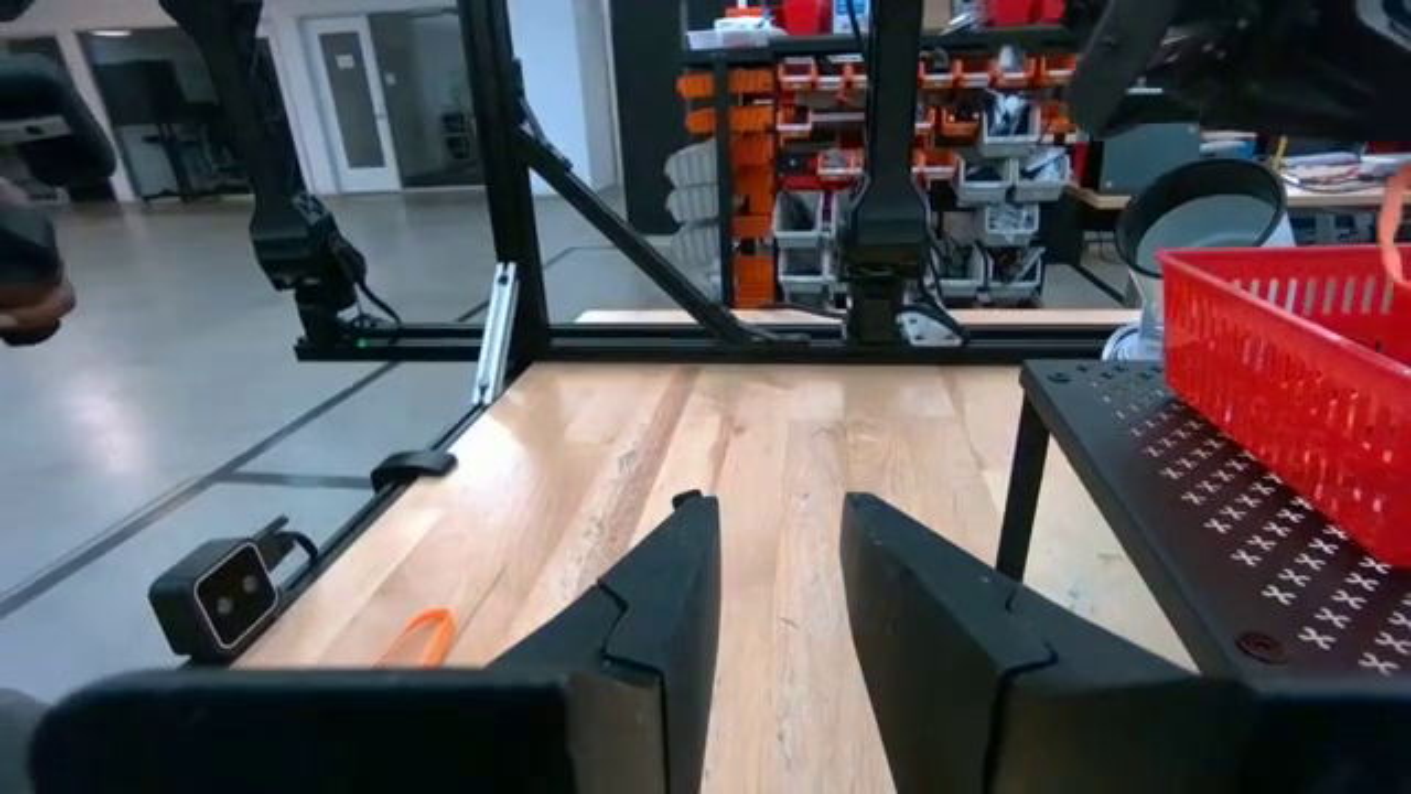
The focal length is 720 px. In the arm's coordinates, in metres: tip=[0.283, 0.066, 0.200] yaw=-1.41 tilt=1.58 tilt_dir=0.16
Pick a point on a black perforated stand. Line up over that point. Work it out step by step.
Black perforated stand: pixel (1282, 603)
Going straight down, the gripper lands: below the image
Offset right in the image: about 0.133 m
Offset up in the image: about 0.057 m
Image right, in the arm's axes = (cos(yaw), sin(yaw)) = (cos(-1.41), sin(-1.41)) = (0.160, -0.987)
Image up, in the arm's axes = (-sin(yaw), cos(yaw)) = (0.987, 0.160)
Move = offset right * image right + offset up * image up = 0.133 * (0.160, -0.987) + 0.057 * (0.987, 0.160) = (0.078, -0.122) m
Target = tip + move = (0.283, 0.066) + (0.078, -0.122) = (0.361, -0.056) m
Length of the move = sqrt(0.078^2 + (-0.122)^2) = 0.145 m
Lined up before the move (within 0.02 m)? 0.145 >= 0.02, so no
